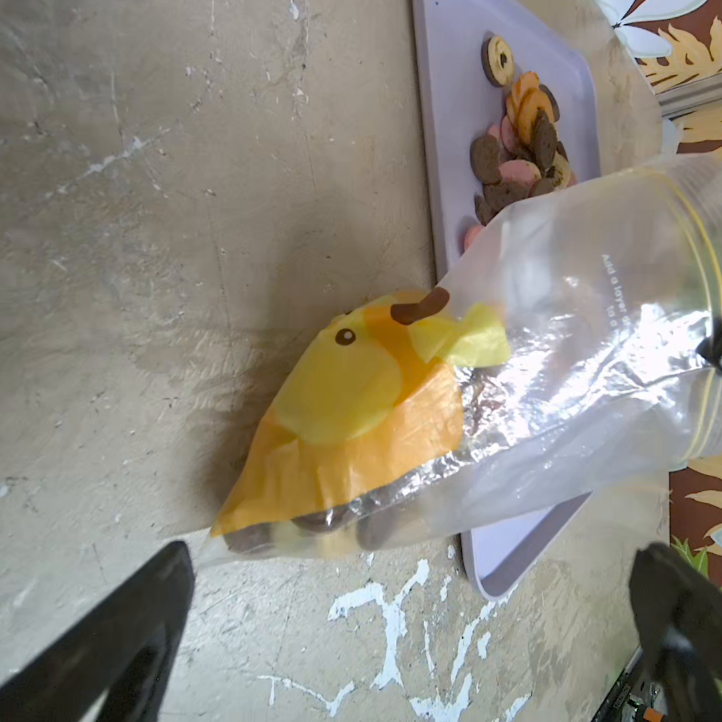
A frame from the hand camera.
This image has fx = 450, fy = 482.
Is the lilac tray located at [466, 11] located on the left relative to the gripper in this image? Reply YES or NO. Answer: NO
Figure out if the end effector must move up or down in its own image frame to point at the lilac tray. Tell me briefly. Answer: Go up to aim at the lilac tray.
Tell me whether the jaws would still fall short of the lilac tray once pushed 0.1 metres along their axis. Reply YES or NO. Answer: YES
Left/right offset of the ziploc bag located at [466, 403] with respect to the end effector? Tell me briefly. Answer: That's 0.018 metres right.
How far in the gripper's pointing direction does the ziploc bag lie beyond the fingertips? Tell me briefly. Answer: Roughly 0.065 metres ahead of the tips.
